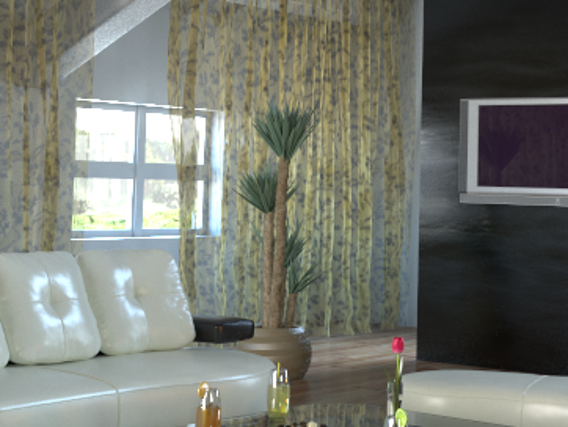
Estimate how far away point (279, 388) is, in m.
4.602
